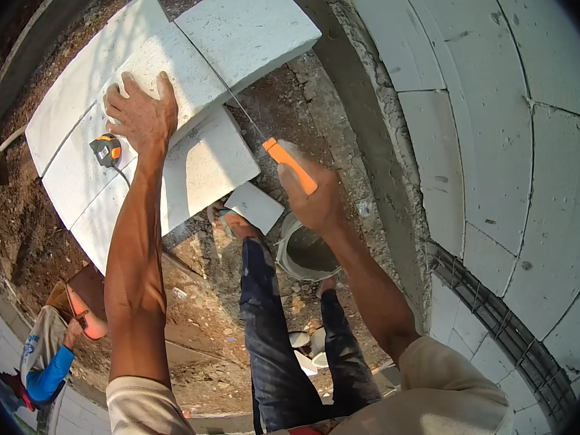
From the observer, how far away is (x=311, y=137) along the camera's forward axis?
872 mm

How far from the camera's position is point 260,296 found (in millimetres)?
649

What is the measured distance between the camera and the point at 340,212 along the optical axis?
33.0 cm

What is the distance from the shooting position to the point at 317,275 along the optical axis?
861 millimetres

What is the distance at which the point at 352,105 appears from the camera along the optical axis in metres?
0.731

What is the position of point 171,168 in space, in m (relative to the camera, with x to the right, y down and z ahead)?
(-0.263, -0.109, 0.438)

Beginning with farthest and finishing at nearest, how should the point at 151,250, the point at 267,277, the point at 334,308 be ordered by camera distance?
the point at 334,308 > the point at 267,277 > the point at 151,250

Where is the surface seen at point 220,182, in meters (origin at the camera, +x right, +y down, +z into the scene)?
(-0.154, -0.077, 0.475)

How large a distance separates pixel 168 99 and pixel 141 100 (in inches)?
1.80

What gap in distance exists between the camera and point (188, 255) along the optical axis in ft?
3.085

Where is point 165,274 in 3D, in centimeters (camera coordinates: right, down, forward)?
(-64.2, 29.5, 100.3)

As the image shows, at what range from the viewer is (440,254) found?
2.768ft

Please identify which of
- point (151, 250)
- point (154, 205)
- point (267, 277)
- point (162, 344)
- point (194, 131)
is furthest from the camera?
point (267, 277)

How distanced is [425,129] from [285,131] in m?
0.538

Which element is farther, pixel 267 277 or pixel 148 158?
pixel 267 277

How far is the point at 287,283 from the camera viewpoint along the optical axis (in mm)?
1068

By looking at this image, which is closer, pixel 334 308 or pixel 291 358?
pixel 291 358

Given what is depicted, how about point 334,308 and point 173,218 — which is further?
point 334,308

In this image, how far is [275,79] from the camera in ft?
2.441

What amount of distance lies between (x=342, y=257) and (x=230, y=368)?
1.934 m

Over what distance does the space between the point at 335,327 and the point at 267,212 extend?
536 mm

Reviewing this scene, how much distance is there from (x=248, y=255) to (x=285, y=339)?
1.081 ft

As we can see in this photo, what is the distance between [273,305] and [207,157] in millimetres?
459
